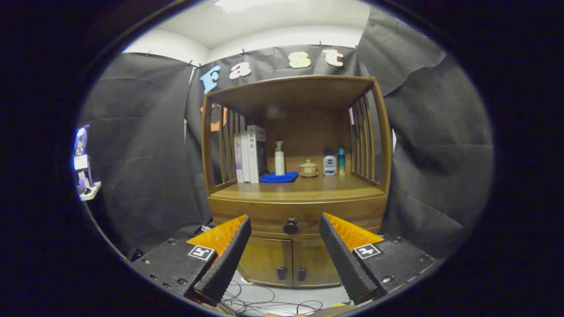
Say the depth of the white pump bottle at 280,159. Use a full sentence.
The distance between the lens and the white pump bottle at 280,159 is 26.1 inches.
depth from camera for the countertop at 304,188
Use a full sentence.
The countertop at 304,188 lies at roughly 18.3 inches from the camera.
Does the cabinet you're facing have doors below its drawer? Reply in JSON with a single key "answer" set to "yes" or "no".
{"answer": "yes"}
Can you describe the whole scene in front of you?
I'm facing a wooden cabinet with an open shelf holding upright books or boxes, some bottles, a blue cloth and a small pot. Dark sheeting hangs around and behind the cabinet, with colourful letters above it. My two gripper jaws, with orange parts and black-and-white markers, reach in from the bottom of the view.
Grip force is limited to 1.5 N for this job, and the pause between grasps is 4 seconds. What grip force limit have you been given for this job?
My grip force limit is 1.5 N.
What's the range from the camera to the small lidded pot at 308,168? Use a full sentence.
From the lens, the small lidded pot at 308,168 is about 24.5 inches away.
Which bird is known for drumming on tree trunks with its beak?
The woodpecker
The round dark knob at 290,226 — depth? Use a full sentence.
The round dark knob at 290,226 is at a depth of 12.3 inches.
